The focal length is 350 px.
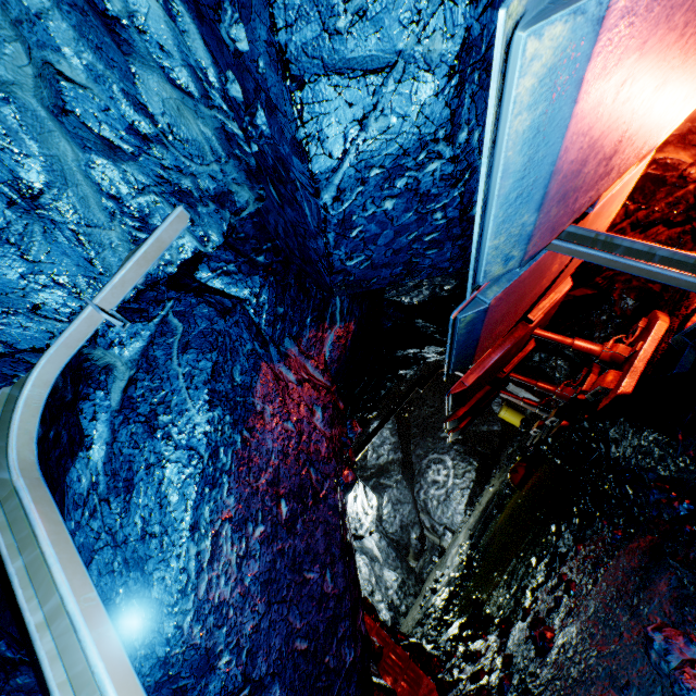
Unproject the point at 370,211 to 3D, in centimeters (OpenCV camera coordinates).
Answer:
(11, -68, 173)

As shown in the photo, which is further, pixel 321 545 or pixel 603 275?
pixel 603 275

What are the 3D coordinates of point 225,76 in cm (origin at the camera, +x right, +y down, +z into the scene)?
(-55, -122, 156)

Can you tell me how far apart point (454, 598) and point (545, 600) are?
6.38m

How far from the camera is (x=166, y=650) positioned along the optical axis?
1.54 meters

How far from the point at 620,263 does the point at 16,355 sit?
3845 mm

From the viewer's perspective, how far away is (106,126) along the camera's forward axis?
1.68 metres

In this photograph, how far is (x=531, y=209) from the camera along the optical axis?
196cm

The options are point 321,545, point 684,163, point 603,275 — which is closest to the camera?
point 321,545

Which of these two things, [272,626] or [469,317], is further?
[469,317]

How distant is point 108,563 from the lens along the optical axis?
1.66m

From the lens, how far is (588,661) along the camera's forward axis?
2.83 metres

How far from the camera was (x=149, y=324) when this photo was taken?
213cm

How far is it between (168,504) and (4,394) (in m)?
1.09

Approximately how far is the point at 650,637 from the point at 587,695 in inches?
35.9

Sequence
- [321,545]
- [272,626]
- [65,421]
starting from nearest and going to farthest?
[65,421] → [272,626] → [321,545]

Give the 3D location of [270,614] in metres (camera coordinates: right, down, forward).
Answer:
(-0.45, 1.55, 2.02)

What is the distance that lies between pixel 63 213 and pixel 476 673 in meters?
6.35

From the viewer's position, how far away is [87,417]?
1.85 metres

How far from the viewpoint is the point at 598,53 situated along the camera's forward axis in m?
1.30

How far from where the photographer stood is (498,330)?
14.5ft

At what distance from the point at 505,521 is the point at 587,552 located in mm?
6292
